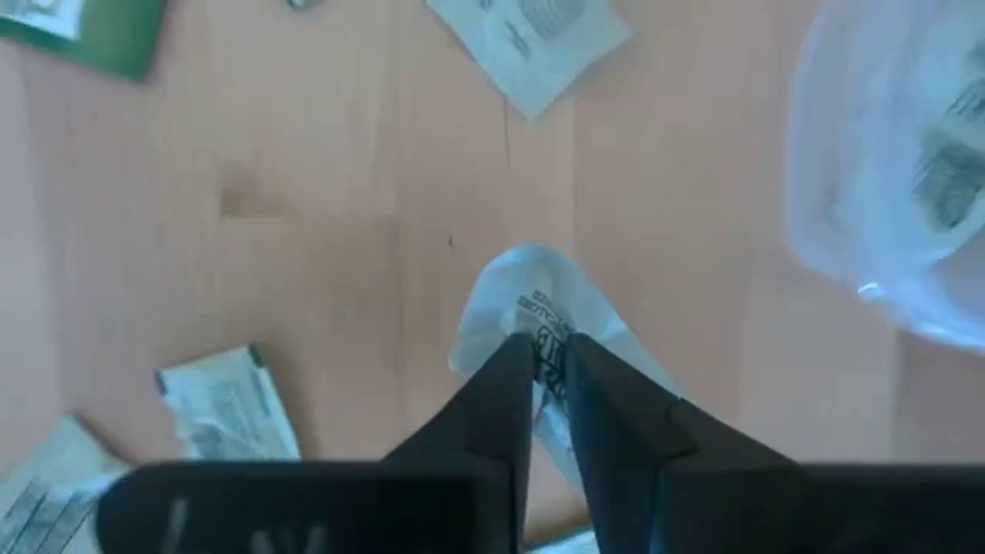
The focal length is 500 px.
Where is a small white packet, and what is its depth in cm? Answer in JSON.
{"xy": [217, 390], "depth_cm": 13.4}
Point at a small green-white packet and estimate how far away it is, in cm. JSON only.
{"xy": [97, 31], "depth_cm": 12.3}
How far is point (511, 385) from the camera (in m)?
0.076
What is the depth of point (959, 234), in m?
0.125
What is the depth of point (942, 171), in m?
0.123
